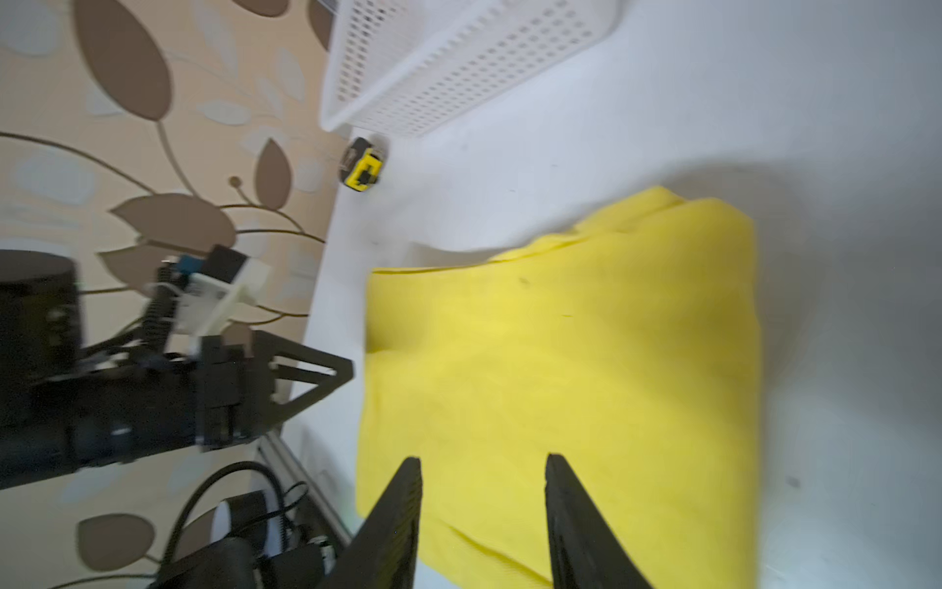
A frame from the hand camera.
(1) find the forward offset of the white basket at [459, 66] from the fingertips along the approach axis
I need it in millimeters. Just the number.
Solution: 283
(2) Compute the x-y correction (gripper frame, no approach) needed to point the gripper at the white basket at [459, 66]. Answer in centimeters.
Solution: 1.7 left, 12.2 up
